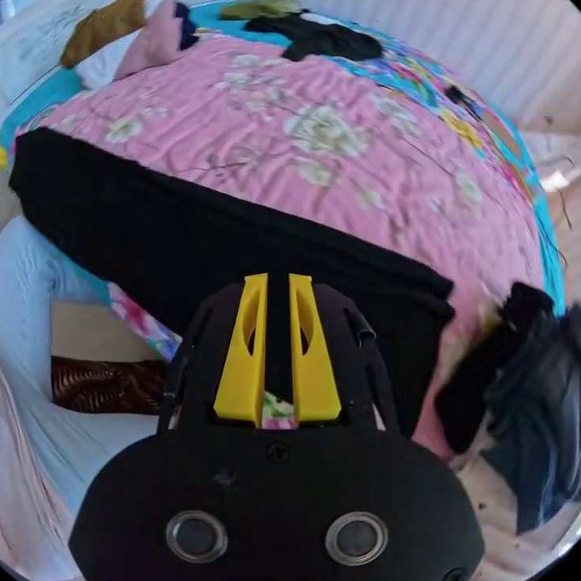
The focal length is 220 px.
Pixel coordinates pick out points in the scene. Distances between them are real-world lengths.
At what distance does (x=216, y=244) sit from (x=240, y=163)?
19.6 centimetres

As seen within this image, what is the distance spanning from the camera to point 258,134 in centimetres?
44.0

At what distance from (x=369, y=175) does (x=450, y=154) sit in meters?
0.404

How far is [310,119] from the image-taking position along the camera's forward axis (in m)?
0.477

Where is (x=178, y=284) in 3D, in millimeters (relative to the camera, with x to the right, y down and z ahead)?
(-177, -8, 327)

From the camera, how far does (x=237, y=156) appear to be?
0.409 meters

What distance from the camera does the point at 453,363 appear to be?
37.2cm

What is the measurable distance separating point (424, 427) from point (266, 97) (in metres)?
0.878

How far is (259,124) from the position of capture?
454 millimetres

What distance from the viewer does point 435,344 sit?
0.355m

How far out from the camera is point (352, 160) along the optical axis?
44.6 centimetres

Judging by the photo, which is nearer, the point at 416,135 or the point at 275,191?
the point at 275,191

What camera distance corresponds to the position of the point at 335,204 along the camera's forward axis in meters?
0.398

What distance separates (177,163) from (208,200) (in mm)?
141

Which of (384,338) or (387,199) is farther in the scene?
(387,199)

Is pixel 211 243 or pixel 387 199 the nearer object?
pixel 211 243

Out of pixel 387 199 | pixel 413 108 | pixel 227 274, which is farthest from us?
pixel 413 108

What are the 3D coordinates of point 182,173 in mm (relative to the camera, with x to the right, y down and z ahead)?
(-216, -233, 379)

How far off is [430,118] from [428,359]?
821 millimetres

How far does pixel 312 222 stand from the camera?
0.371 meters

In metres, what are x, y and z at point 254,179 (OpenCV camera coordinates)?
(-0.068, -0.215, 0.397)

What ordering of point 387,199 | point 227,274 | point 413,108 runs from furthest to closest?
point 413,108, point 387,199, point 227,274

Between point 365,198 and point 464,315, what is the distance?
329 millimetres
